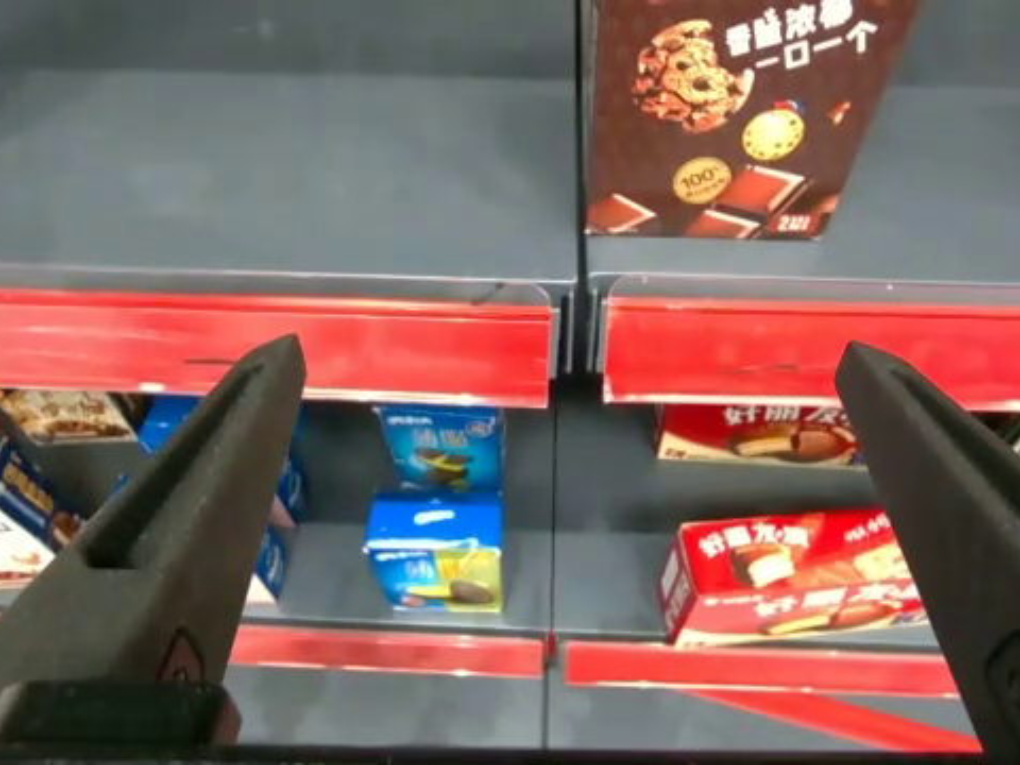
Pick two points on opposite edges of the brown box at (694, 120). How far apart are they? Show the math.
Actual span ≈ 9.1 cm
Edges: (591, 120), (870, 120)
Span in pixels = 870 - 591 = 279 px
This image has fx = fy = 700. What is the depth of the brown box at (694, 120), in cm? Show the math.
Distance = focal length · actual span / span in pixels = 700 · 9.1 / 279 = 22.8 cm
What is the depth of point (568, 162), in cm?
30.3
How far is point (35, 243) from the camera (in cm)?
27.4
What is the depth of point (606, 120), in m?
0.23
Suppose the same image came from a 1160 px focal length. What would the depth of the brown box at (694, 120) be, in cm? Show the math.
Distance = focal length · actual span / span in pixels = 1160 · 9.1 / 279 = 37.8 cm
